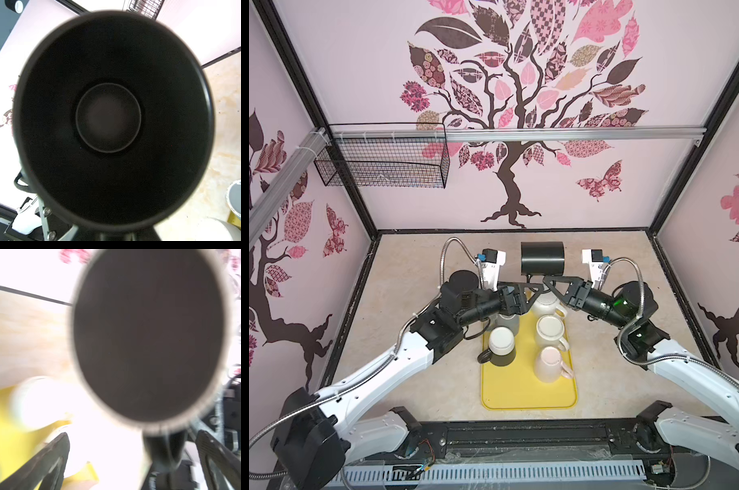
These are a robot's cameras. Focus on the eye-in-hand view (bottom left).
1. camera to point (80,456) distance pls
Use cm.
The depth is 27.7cm.
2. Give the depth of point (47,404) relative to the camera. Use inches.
It's 10.9in away.
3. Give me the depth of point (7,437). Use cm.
It's 28.7cm away.
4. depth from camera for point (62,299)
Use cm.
The camera is 64.1cm from point (62,299).
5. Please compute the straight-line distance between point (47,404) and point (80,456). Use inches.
Around 4.5in, point to point.
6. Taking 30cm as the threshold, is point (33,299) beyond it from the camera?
Yes
